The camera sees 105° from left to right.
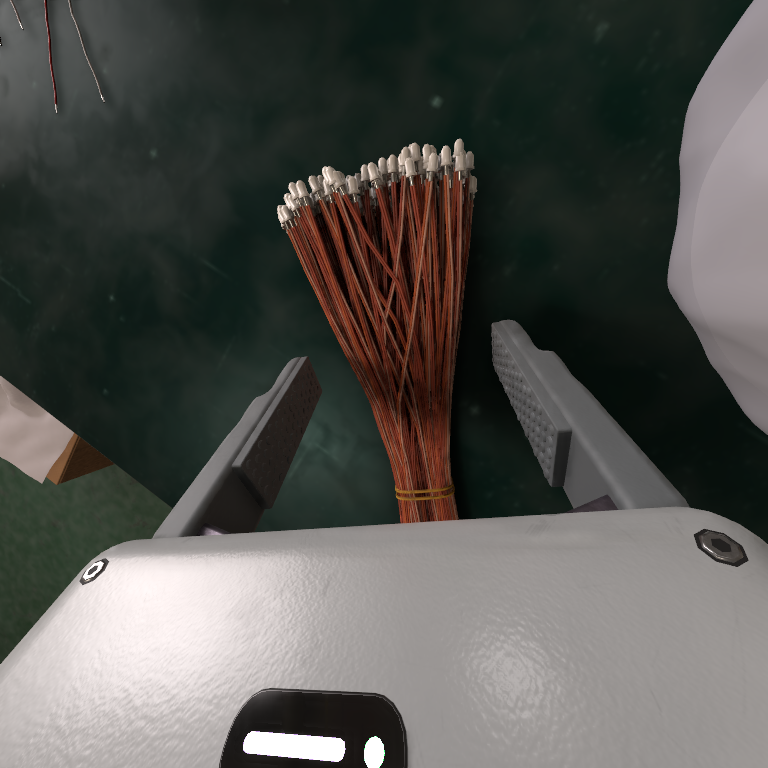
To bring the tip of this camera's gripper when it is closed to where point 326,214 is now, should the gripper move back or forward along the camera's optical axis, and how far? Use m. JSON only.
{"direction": "back", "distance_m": 0.022}

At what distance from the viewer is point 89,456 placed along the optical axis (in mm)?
765

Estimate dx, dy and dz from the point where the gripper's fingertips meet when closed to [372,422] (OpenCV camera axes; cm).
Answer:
(-1.5, 3.8, 4.2)

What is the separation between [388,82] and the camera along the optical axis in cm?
16.2

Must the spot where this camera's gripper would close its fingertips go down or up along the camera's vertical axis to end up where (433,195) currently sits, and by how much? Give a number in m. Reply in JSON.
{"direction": "up", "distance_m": 0.062}

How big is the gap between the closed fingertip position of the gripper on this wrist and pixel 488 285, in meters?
0.070

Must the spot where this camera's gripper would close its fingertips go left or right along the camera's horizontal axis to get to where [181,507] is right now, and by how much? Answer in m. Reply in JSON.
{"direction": "left", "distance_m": 0.061}

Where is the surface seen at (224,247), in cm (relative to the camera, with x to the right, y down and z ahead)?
(-10.4, -8.9, 19.0)

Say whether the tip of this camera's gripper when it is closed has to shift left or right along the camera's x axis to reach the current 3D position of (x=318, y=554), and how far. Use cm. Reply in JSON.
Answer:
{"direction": "left", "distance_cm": 1.8}

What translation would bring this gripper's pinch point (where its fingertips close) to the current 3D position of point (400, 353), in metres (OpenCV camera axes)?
(0.001, -0.002, -0.001)

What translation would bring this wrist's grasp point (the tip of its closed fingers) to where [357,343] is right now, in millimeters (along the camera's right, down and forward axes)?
(-21, -7, 0)

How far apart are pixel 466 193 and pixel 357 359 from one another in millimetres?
88

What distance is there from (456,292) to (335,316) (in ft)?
0.194

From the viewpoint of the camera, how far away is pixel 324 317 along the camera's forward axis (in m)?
0.185

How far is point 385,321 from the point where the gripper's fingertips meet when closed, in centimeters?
1.9

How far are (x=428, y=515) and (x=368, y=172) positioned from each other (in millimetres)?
174

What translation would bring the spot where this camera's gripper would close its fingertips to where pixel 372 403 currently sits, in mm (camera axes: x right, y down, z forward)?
(-14, 24, 15)

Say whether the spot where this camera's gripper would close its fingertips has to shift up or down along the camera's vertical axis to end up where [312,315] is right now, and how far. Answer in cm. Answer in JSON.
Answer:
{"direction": "up", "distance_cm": 3.0}

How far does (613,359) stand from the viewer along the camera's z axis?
0.524 ft

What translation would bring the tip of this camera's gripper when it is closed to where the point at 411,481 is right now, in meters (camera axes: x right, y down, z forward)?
(0.008, 0.067, 0.017)
